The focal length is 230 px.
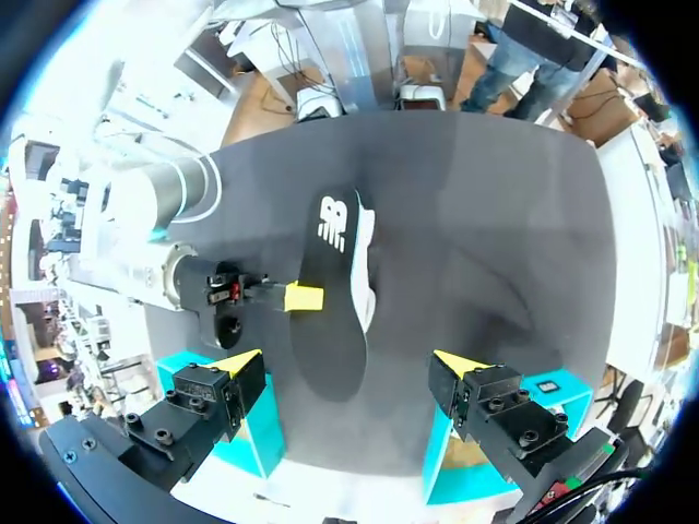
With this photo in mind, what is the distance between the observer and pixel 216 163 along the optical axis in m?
0.570

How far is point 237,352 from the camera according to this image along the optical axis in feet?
1.801

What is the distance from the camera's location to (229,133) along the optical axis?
4.746 ft

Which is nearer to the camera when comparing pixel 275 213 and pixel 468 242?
pixel 468 242

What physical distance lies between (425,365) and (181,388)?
0.475 m

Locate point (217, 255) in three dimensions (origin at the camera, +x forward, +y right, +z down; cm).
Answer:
(56.2, -35.5, -3.1)

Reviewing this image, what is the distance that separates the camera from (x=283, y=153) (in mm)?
518

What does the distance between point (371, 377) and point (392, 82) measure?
1.009 meters

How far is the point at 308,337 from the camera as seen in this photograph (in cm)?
25.3

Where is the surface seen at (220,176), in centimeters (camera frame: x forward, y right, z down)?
(56.5, -37.3, -26.7)

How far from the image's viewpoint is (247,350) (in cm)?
54.1

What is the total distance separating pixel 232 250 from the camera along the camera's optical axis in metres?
0.550

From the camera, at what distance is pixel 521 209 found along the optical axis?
39.6 centimetres

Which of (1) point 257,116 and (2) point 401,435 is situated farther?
(1) point 257,116

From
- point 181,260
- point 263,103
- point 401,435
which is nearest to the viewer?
point 181,260

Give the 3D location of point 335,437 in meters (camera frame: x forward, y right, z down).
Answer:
(0.487, -0.031, 0.446)

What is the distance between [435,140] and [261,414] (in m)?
0.764

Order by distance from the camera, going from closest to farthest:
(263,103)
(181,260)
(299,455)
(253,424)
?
(181,260) < (253,424) < (299,455) < (263,103)

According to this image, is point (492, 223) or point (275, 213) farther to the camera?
point (275, 213)

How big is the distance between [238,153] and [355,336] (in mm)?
600

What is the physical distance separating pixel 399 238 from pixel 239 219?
399 mm

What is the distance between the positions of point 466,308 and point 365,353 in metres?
0.292

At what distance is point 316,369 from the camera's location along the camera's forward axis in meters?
0.255
